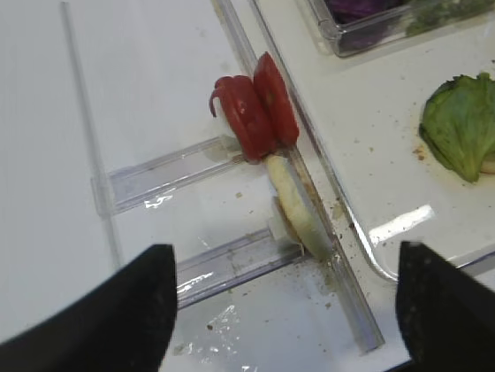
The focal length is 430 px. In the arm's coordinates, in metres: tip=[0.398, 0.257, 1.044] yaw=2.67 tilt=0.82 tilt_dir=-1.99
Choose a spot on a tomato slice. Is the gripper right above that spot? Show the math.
Tomato slice: pixel (270, 87)
Spot straight below the gripper: (302, 341)
Error right in the image ≈ -0.019 m
Error up in the image ≈ 0.192 m
Image right, in the arm's axes = (cos(yaw), sin(yaw)) = (cos(2.67), sin(2.67)) = (-0.891, 0.454)
Image up, in the arm's axes = (-sin(yaw), cos(yaw)) = (-0.454, -0.891)
Move = error right × image right + error up × image up = -0.019 × (-0.891, 0.454) + 0.192 × (-0.454, -0.891) = (-0.070, -0.180) m
Target = tip + move = (0.398, 0.257) + (-0.070, -0.180) = (0.328, 0.077) m
Distance to move = √((-0.070)² + (-0.180)²) = 0.193 m
Lined up (within 0.02 m)? 0.193 ≥ 0.02, so no
